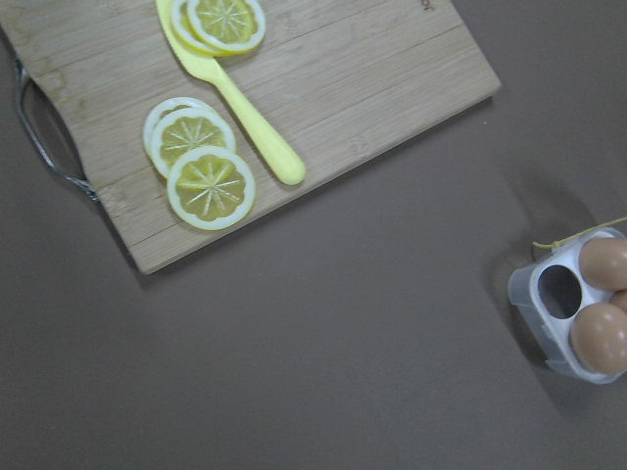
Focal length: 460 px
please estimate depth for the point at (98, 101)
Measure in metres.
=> about 0.315 metres
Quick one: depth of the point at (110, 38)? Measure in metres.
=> about 0.326 metres
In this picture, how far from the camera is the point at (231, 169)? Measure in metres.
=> about 0.314 metres
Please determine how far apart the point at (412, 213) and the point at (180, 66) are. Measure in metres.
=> about 0.209 metres
